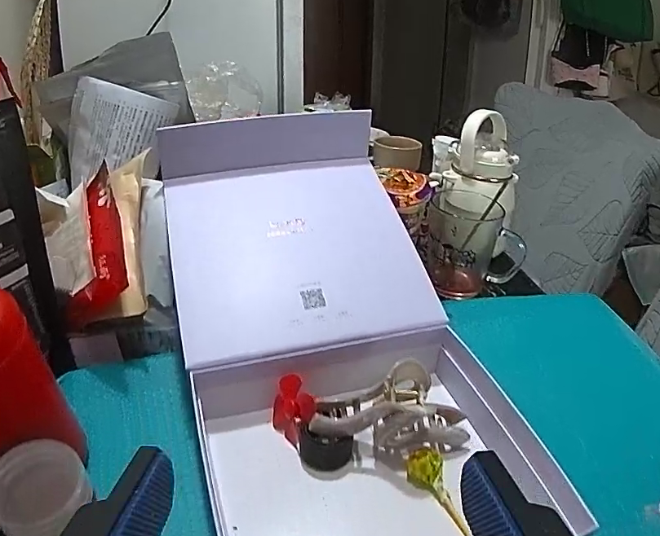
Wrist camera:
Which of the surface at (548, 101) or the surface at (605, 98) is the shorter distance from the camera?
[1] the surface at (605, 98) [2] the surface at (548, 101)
[2] the surface at (548, 101)
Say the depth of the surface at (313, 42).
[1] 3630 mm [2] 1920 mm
[1] 3630 mm
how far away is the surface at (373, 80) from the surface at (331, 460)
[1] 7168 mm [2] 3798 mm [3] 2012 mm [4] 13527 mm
[2] 3798 mm
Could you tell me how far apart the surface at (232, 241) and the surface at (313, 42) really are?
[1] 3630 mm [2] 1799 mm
[1] 3630 mm
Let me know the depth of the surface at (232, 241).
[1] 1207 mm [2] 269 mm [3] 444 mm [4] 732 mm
[3] 444 mm
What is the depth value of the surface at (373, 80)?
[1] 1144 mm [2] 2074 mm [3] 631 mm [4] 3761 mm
[4] 3761 mm
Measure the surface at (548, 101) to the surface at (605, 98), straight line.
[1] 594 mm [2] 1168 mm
[2] 1168 mm
